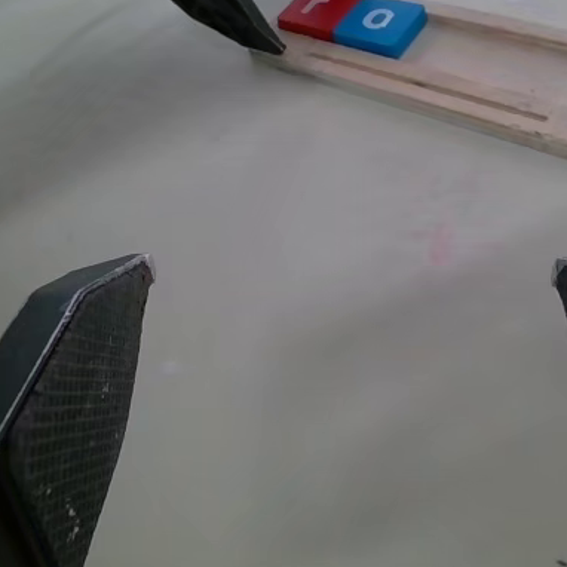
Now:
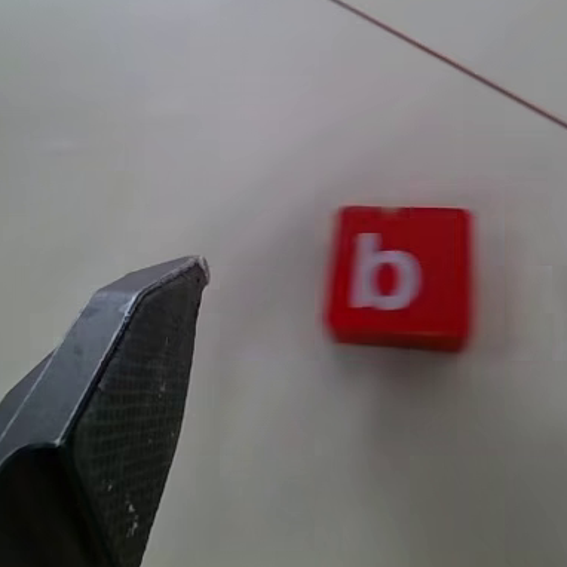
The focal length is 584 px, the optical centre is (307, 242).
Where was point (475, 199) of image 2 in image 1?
out of view
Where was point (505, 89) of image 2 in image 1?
out of view
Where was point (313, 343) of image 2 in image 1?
out of view
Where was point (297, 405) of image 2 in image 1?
out of view
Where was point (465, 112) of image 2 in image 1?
out of view
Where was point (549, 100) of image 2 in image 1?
out of view
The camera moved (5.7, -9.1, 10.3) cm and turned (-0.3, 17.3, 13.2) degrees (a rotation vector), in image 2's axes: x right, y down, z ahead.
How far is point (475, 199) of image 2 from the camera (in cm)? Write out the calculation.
Match in image 1: out of view, so can't triangulate
Depth by eye ≈ 13.6 cm
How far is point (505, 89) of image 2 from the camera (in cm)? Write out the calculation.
Match in image 1: out of view, so can't triangulate
Depth by eye ≈ 15.3 cm
